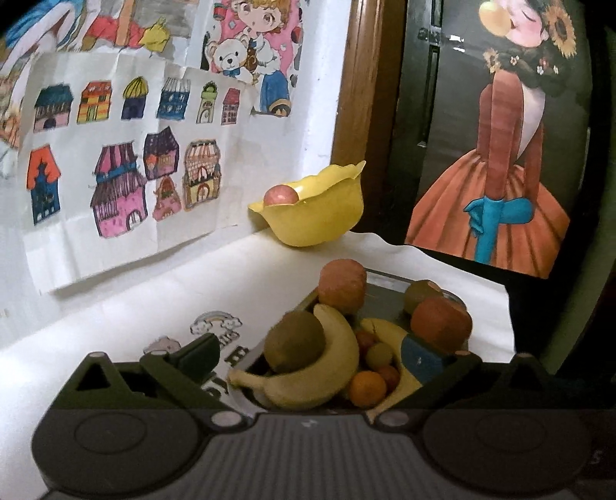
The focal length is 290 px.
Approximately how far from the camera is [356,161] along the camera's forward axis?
1.957 feet

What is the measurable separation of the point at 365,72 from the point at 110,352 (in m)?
0.663

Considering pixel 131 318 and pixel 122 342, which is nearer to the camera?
pixel 122 342

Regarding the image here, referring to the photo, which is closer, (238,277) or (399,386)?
(399,386)

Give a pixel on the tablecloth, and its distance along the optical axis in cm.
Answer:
[134,307], 29.5 cm

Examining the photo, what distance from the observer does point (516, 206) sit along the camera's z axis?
714mm

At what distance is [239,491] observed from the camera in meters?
0.036

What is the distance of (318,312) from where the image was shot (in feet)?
0.992

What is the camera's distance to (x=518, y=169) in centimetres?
66.4

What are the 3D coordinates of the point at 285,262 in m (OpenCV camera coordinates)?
(-0.039, -0.005, 0.456)

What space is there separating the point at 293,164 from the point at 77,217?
0.471 m

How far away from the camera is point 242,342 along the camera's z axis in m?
0.282

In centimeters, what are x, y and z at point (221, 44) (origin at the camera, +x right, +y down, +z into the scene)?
(-13.2, -33.1, 31.5)

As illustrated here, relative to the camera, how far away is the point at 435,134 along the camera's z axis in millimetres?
698

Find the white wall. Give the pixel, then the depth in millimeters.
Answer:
[316, 115], 592 millimeters

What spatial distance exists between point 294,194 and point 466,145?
55.9 centimetres

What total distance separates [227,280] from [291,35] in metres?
0.487

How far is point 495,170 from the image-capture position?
0.689 m

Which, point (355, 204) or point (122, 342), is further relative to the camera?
point (355, 204)
